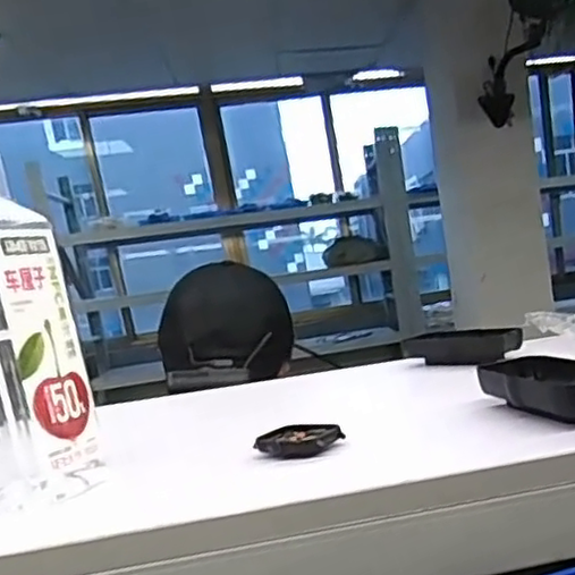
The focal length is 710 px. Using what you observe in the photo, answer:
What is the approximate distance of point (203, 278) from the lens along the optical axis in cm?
105.7

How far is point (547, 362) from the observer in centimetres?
44.1

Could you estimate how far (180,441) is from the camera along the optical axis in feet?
1.590

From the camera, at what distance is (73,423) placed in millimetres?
410

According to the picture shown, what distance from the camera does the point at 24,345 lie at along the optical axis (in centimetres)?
39.3

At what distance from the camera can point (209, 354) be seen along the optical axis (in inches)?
37.78
